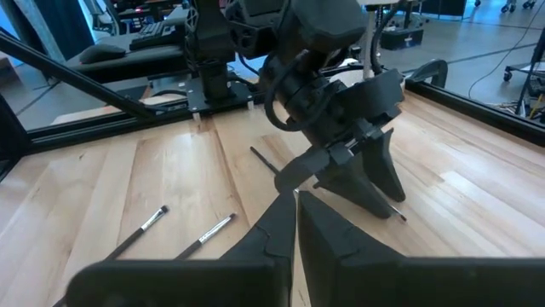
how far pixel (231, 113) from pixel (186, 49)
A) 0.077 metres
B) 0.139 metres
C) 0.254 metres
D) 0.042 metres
B)
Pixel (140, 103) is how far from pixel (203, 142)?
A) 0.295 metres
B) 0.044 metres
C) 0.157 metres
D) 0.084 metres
C)
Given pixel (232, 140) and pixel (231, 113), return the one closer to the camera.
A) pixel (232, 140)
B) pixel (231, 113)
A)
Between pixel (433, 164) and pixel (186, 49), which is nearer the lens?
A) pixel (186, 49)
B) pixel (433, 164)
B)
